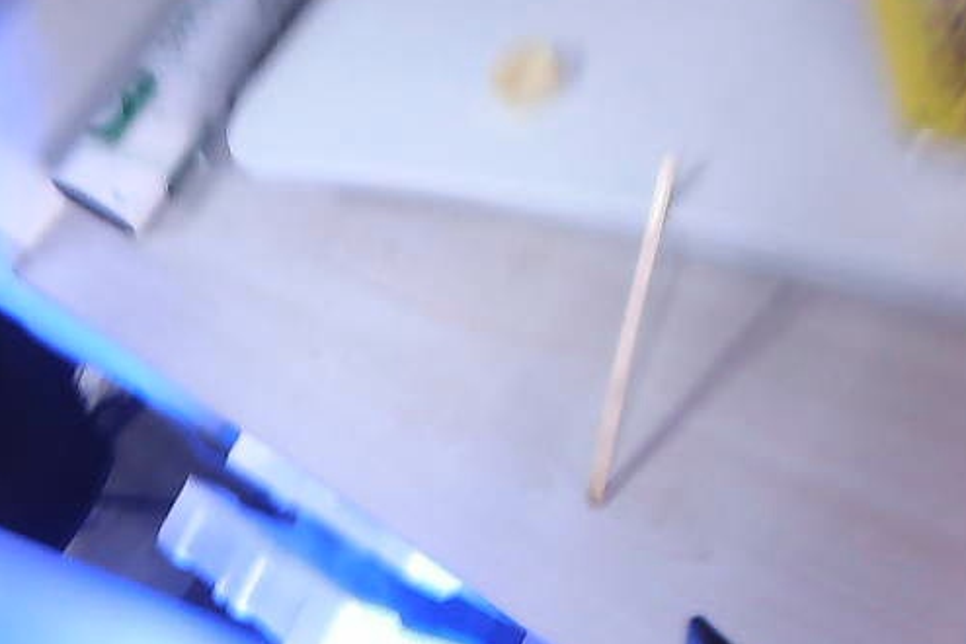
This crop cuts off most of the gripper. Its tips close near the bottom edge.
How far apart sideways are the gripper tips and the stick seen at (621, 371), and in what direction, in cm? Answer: 9.1 centimetres right
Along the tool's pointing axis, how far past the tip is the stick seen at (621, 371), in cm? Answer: 23.4 centimetres
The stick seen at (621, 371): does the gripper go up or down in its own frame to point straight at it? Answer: down
